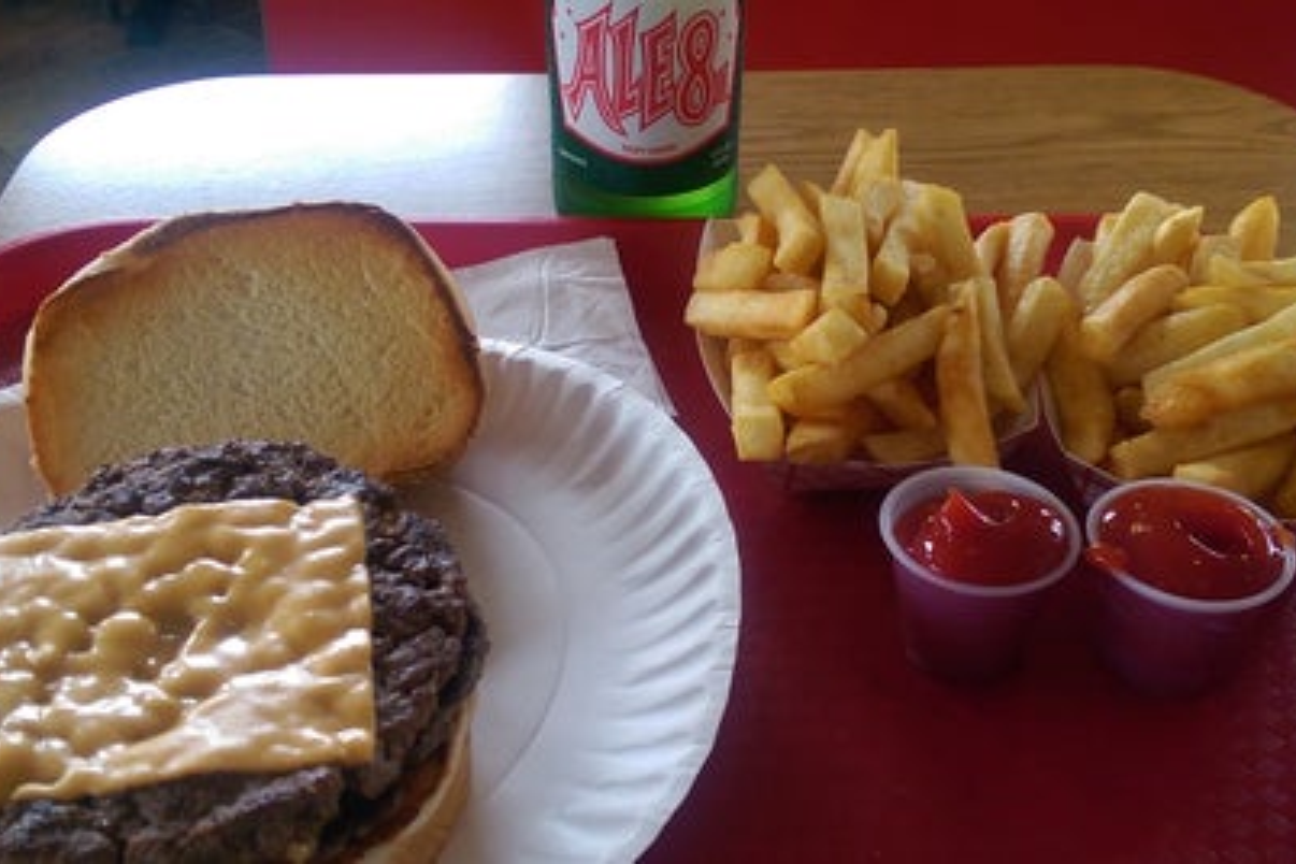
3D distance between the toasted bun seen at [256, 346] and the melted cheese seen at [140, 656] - 15.2 cm
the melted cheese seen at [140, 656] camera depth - 49.0 cm
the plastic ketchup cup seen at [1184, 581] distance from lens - 54.8 cm
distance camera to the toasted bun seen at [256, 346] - 62.4 cm
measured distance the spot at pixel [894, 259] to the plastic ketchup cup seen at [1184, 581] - 12.4 cm
